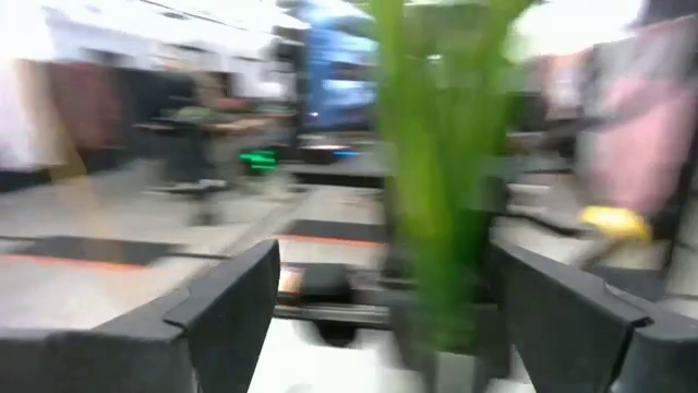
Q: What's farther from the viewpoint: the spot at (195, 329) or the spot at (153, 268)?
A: spot at (153, 268)
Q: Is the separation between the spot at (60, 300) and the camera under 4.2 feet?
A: no
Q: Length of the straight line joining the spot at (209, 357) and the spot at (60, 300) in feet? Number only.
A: 9.9
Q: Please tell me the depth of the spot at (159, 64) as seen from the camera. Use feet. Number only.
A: 15.7
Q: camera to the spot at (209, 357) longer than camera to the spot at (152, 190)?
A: no
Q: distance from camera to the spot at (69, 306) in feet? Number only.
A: 7.4
